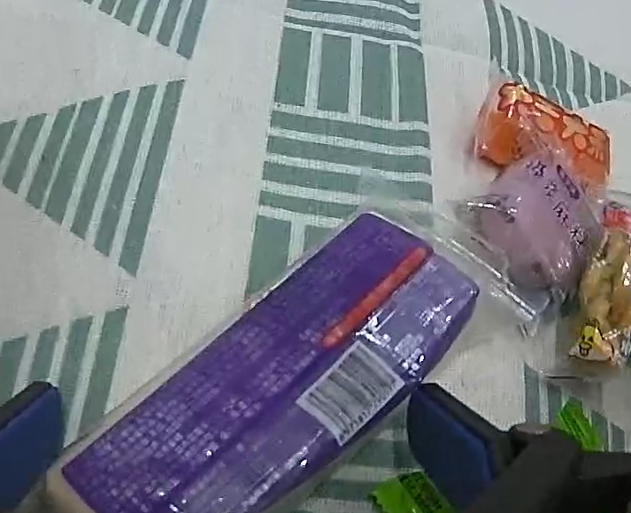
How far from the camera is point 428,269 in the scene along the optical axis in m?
0.16

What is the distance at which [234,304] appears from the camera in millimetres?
172

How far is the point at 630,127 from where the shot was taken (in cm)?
24.2

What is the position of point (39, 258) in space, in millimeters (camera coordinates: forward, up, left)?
(165, -1, 73)

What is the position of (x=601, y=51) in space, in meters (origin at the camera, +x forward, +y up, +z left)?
(0.260, 0.087, -0.127)

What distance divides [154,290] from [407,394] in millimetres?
70

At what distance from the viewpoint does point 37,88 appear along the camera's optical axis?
190 millimetres

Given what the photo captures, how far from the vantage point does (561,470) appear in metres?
0.09

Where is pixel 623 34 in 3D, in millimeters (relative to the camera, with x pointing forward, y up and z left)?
(270, 100, -145)

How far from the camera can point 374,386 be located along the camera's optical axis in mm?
142

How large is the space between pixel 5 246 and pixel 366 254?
0.10m

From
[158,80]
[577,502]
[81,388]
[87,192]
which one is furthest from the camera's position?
[158,80]

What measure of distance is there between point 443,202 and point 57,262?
0.12 metres

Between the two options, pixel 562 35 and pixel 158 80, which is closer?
pixel 158 80

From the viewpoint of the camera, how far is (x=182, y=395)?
136 millimetres

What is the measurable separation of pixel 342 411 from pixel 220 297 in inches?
2.01

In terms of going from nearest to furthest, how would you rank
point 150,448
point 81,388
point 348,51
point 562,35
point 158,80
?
point 150,448
point 81,388
point 158,80
point 348,51
point 562,35

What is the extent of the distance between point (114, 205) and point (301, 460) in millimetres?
91

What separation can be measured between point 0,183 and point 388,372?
0.391 ft

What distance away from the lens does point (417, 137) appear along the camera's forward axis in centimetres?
21.3

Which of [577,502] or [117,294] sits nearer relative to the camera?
[577,502]

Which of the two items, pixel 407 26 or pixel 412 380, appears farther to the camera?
pixel 407 26

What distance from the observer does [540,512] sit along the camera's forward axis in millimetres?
78
